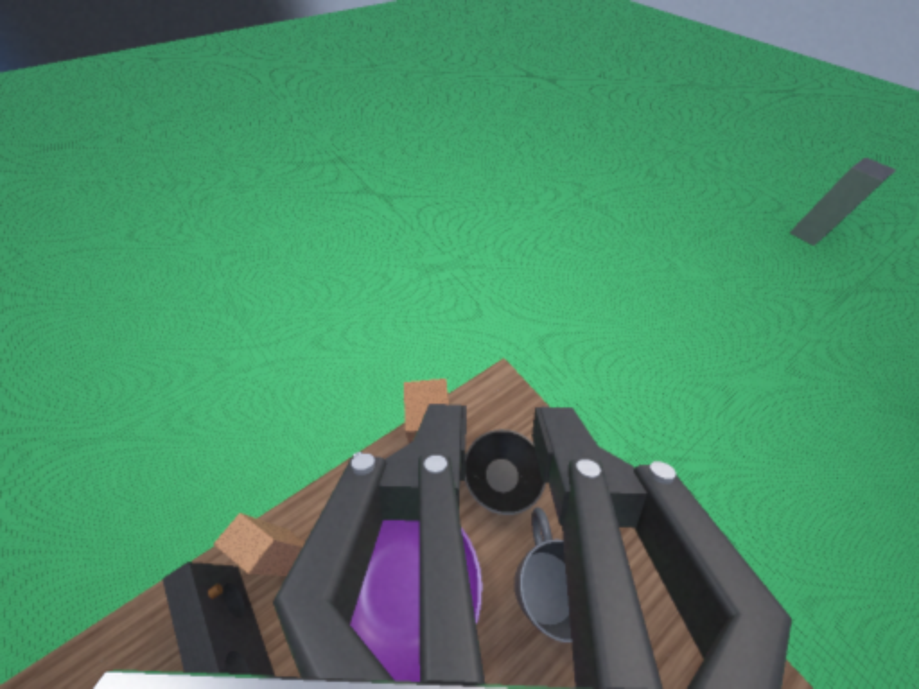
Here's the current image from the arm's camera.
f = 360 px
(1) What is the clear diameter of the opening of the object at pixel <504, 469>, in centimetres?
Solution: Roughly 9.8 cm.
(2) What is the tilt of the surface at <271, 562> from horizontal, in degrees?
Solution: Roughly 90 deg.
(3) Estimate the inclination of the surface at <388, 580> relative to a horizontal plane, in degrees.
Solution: Roughly 0 deg.
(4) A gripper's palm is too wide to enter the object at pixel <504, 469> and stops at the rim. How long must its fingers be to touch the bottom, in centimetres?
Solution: Roughly 2.9 cm.
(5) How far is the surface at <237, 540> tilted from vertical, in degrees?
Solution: Roughly 90 deg.
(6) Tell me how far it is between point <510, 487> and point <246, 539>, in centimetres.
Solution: Roughly 29.2 cm.
